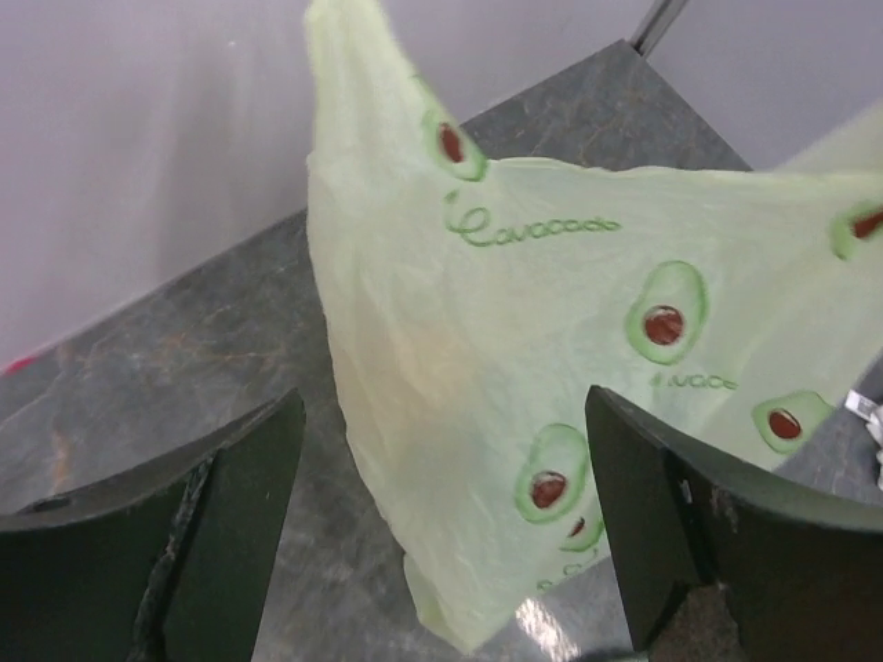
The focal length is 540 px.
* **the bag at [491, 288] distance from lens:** 0.279 m
